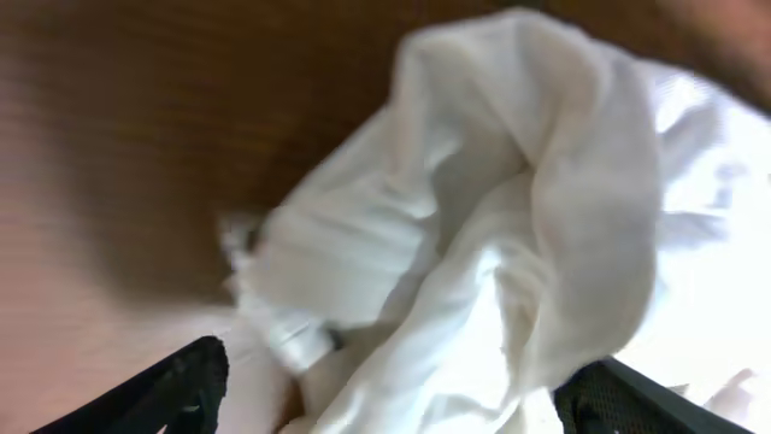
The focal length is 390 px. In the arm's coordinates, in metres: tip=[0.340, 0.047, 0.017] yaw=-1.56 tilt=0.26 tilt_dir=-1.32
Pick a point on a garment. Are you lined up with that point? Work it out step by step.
Garment: pixel (555, 163)
Going straight down, the gripper lands at: (384, 356)
Offset right in the picture ≈ 0.034 m
Offset up in the picture ≈ 0.049 m
Picture right, in the arm's axes = (cos(yaw), sin(yaw)) = (cos(-1.56), sin(-1.56)) = (0.011, -1.000)
Picture up, in the arm's axes = (-sin(yaw), cos(yaw)) = (1.000, 0.011)
Move = offset right × picture right + offset up × picture up = 0.034 × (0.011, -1.000) + 0.049 × (1.000, 0.011) = (0.049, -0.033) m
New position = tip + move = (0.340, 0.047) + (0.049, -0.033) = (0.389, 0.014) m
Length of the move = √(0.049² + (-0.033)²) = 0.059 m
Lined up (within 0.02 m)? 0.059 ≥ 0.02, so no
